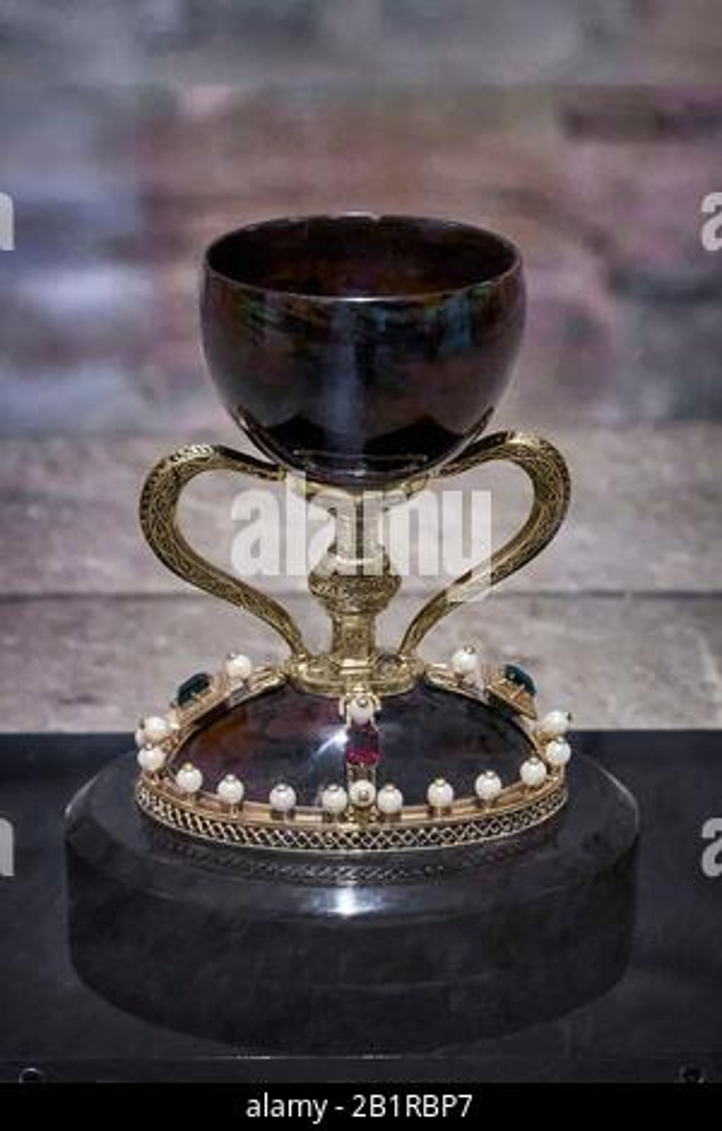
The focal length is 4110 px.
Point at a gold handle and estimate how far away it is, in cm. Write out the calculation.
Position in the image: (521, 542)
Opposite edges: (410, 653), (549, 443)
Size in pixels = √((549 - 410)² + (653 - 443)²) = 252 px
Real size ≈ 7.7 cm
Distance from the camera = focal length · real size / size in pixels = 4110 · 7.7 / 252 = 125.6 cm
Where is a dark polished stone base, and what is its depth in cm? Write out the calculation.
Position in the image: (352, 930)
Opposite edges: (73, 930), (631, 925)
Size in pixels = √((631 - 73)² + (930 - 925)²) = 558 px
Real size ≈ 16.4 cm
Distance from the camera = focal length · real size / size in pixels = 4110 · 16.4 / 558 = 120.8 cm
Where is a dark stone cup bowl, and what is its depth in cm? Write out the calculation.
Position in the image: (362, 340)
Opposite edges: (205, 342), (521, 338)
Size in pixels = √((521 - 205)² + (342 - 338)²) = 316 px
Real size ≈ 9.2 cm
Distance from the camera = focal length · real size / size in pixels = 4110 · 9.2 / 316 = 119.7 cm
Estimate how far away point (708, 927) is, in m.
1.242
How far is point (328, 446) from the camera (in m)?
1.198
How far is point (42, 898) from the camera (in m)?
1.261
